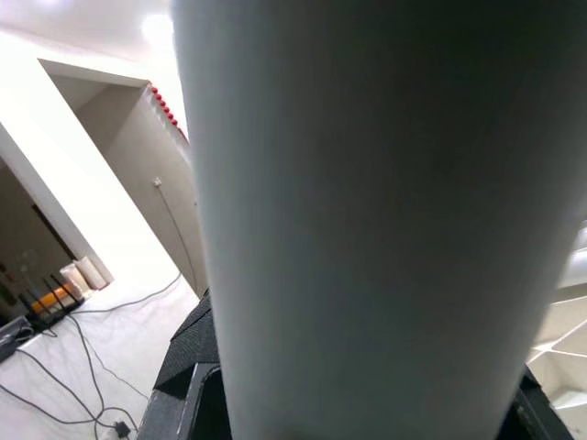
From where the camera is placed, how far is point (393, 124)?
6.9 cm

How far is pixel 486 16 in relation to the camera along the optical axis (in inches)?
2.43

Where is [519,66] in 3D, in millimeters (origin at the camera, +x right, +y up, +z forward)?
(39, 26, 64)

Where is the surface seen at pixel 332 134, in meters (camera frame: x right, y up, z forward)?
(0.008, 0.015, 0.071)

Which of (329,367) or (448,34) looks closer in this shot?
(448,34)

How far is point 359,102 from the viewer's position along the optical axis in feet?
0.227

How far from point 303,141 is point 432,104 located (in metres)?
0.024

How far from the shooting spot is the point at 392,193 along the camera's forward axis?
0.072m

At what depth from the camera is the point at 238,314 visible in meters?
0.090

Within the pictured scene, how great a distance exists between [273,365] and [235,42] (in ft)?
0.231

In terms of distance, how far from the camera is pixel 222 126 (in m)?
0.076

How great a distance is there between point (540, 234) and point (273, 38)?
63 mm

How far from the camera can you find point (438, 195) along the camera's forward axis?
0.235 feet

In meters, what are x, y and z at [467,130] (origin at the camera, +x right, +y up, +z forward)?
(0.032, 0.016, 0.068)

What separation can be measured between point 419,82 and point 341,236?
3.1cm

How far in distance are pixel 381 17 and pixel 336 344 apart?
6.4cm

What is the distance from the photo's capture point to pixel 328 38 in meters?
0.067

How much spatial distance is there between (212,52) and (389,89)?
3.5 cm

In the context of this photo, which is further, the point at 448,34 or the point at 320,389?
the point at 320,389

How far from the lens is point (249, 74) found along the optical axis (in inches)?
2.79
